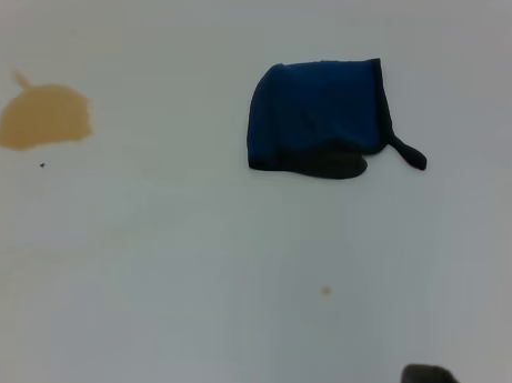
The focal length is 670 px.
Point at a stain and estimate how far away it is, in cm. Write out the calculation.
Pixel: (42, 116)
Edge pixels: (5, 107), (90, 133)
Size in the image = sqrt((90 - 5)**2 + (133 - 107)**2) = 89 px
Real size ~ 8.5 cm
Distance from the camera = focal length * real size / size in the image = 670 * 8.5 / 89 = 64.0 cm
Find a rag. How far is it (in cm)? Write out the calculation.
Pixel: (319, 116)
Edge pixels: (248, 125), (389, 116)
Size in the image = sqrt((389 - 248)**2 + (125 - 116)**2) = 141 px
Real size ~ 12.5 cm
Distance from the camera = focal length * real size / size in the image = 670 * 12.5 / 141 = 59.4 cm
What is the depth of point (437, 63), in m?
0.64
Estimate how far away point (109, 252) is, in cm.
53.9
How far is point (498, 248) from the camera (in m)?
0.53
